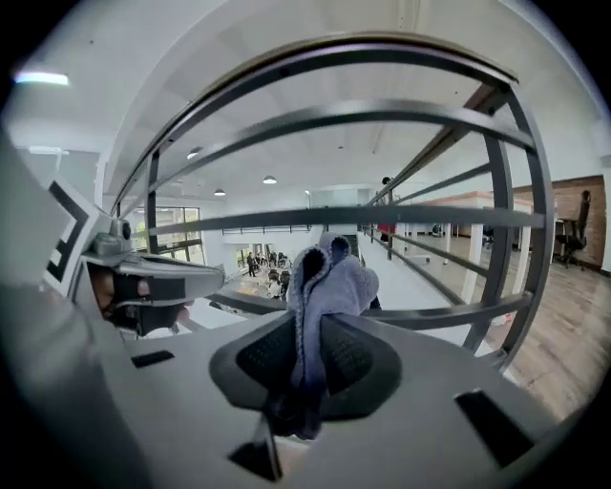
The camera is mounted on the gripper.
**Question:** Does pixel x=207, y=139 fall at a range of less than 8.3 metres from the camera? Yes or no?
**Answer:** Yes.

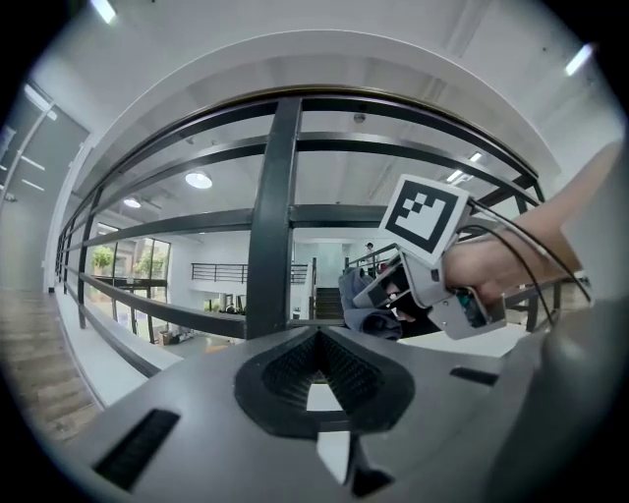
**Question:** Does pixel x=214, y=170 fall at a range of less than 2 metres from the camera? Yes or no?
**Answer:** No.

